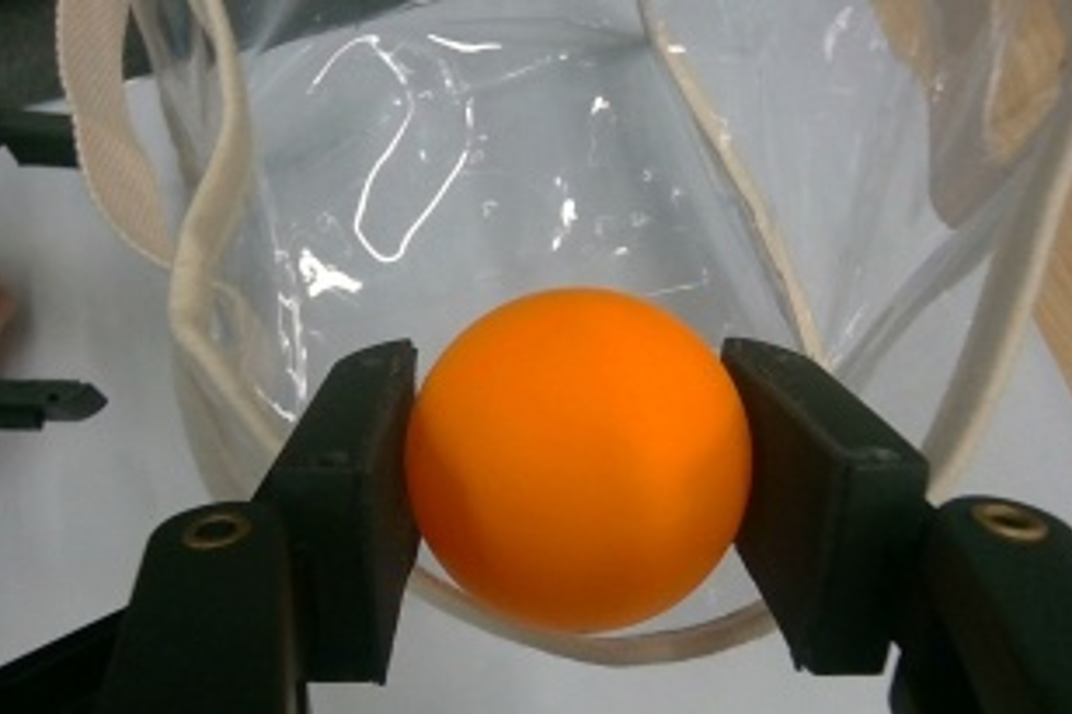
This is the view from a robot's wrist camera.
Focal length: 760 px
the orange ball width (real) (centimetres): 4.2
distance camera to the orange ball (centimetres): 8.6
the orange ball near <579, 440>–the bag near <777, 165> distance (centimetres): 30.4
